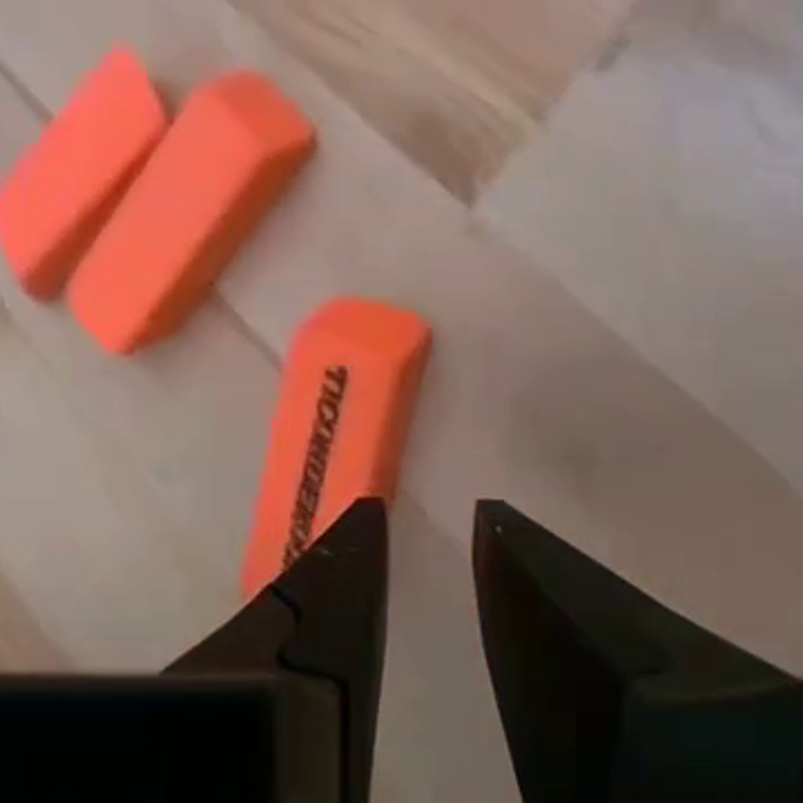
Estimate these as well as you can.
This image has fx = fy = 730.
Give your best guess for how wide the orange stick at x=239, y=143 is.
Roughly 22 mm.
